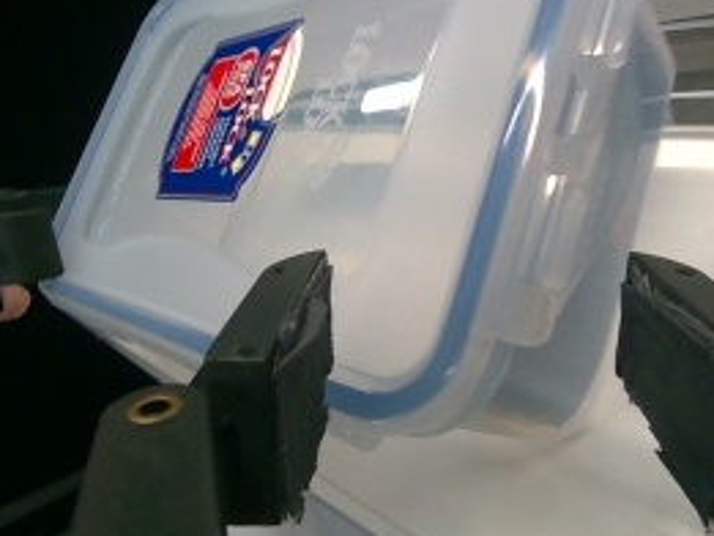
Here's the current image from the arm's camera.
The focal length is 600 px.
what's the real distance the spot at pixel (362, 485) to the spot at pixel (42, 42)
99.3 centimeters

how much farther is the spot at pixel (42, 42) compared to the spot at pixel (704, 206)
65.4 centimeters

What depth does the camera see the spot at pixel (543, 499) at?
31.9 centimeters

How far back from the lens is the spot at pixel (414, 452)?
38.5 centimeters

Can you tell if the spot at pixel (466, 499) is more than 20 centimeters away from the camera? True or false?
True

I'm checking: the spot at pixel (439, 455) further than 15 centimeters from the camera? True or false?
True

i need the depth for the spot at pixel (362, 485)
39.1 centimeters

Estimate how far the spot at pixel (414, 452) lies from the spot at pixel (439, 455) in the physical scene.
1.9 centimeters

